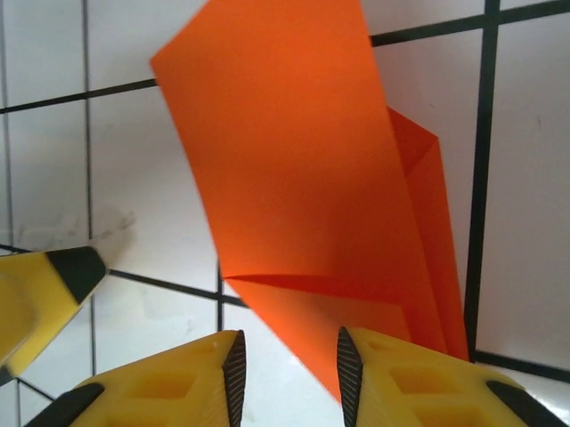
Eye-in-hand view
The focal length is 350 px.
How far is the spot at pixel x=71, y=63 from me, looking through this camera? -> 0.205m
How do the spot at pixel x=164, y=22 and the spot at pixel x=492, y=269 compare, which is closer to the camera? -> the spot at pixel x=492, y=269
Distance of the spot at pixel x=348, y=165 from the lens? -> 0.101m
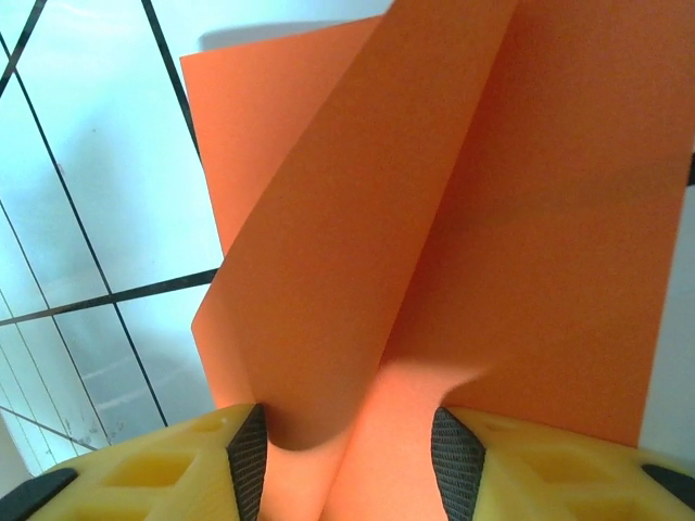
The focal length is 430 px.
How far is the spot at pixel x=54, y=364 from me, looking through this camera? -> 0.282m
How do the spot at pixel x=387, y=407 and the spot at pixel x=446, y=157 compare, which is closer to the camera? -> the spot at pixel x=446, y=157
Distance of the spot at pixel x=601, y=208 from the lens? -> 0.059m
